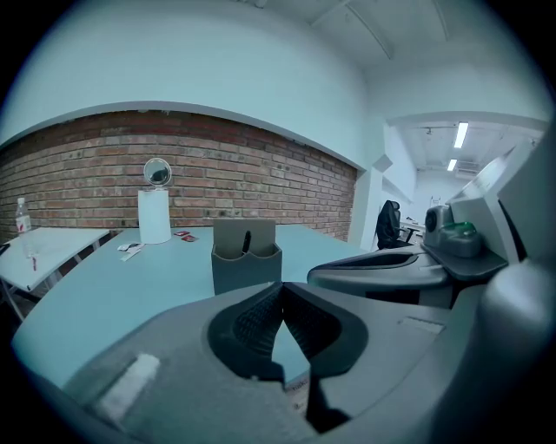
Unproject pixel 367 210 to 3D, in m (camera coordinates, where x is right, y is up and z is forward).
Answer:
(0.999, 0.123, 1.329)

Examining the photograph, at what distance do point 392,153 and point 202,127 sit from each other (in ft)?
6.351

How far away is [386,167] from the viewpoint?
131.5cm

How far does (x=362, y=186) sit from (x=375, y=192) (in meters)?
0.211

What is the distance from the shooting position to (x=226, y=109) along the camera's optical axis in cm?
51.5

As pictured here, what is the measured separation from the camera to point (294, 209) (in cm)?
102.1

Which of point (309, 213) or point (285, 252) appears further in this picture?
point (309, 213)

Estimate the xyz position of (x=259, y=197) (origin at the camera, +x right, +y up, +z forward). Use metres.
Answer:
(-0.131, 0.158, 0.850)

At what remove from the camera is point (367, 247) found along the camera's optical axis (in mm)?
1532

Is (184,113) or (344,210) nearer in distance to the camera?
(184,113)

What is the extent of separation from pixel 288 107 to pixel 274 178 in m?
0.479

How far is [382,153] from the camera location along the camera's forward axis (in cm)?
110.8

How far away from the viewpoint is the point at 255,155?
0.776 m

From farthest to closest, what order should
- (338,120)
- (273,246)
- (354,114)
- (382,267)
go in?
1. (354,114)
2. (338,120)
3. (273,246)
4. (382,267)

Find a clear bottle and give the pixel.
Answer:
(23, 217)

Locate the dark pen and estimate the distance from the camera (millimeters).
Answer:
(247, 241), 263 millimeters

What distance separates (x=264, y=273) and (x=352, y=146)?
4.485 ft

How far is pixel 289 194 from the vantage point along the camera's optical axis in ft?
3.180

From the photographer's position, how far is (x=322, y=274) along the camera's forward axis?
0.309 feet
